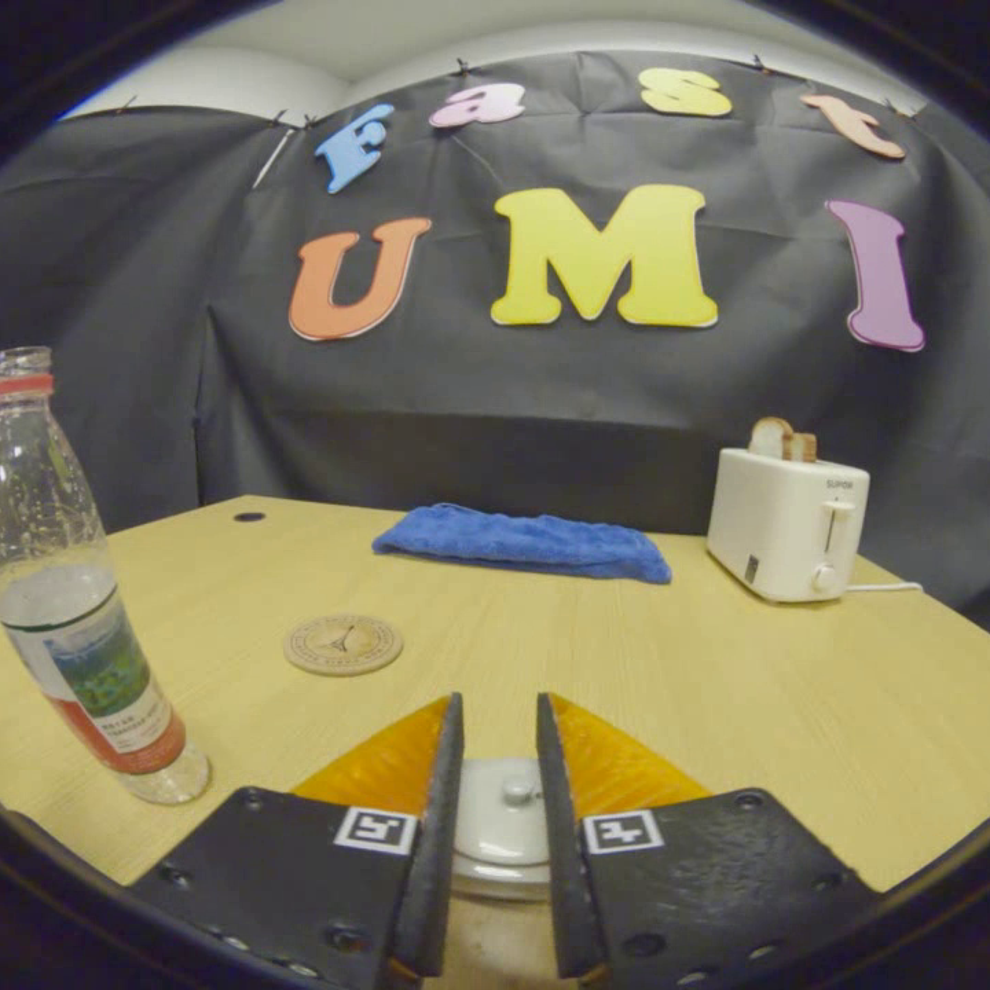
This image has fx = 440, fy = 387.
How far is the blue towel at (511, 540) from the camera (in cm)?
56.8
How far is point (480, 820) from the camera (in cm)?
7.6
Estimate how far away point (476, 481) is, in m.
0.714
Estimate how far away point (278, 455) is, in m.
0.821
